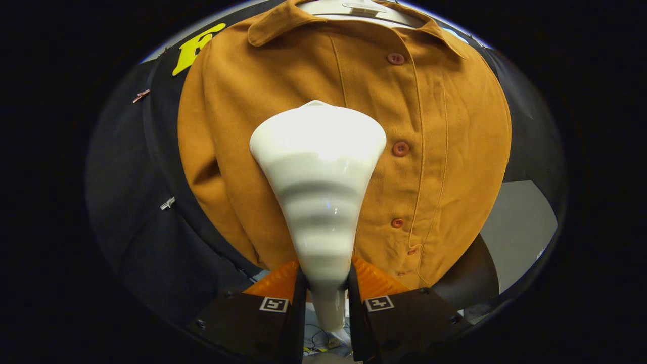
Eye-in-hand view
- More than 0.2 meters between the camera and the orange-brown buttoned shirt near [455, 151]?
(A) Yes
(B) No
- (B) No
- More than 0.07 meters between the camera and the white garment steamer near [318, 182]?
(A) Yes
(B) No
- (A) Yes
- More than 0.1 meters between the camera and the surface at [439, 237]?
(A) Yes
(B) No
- (A) Yes
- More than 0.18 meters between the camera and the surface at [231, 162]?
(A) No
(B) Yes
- (A) No
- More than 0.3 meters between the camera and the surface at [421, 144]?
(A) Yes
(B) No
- (B) No
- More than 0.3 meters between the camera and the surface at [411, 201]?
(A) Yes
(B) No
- (B) No
